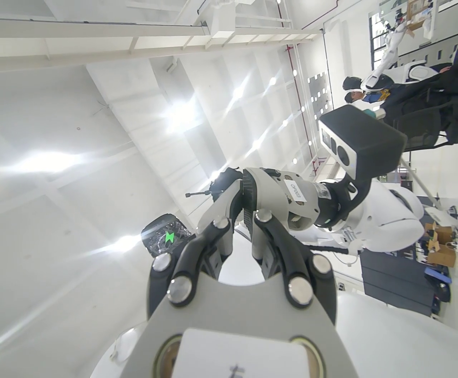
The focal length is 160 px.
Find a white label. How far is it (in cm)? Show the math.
Position in the image: (205, 353)
Opposite edges: (178, 353), (306, 353)
Apparent size = 306 - 178 = 128 px
True size: about 3.5 cm
Distance from the camera = focal length * true size / apparent size = 160 * 3.5 / 128 = 4.4 cm
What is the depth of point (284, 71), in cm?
690.7
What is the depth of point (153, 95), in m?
4.534
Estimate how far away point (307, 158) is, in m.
7.997
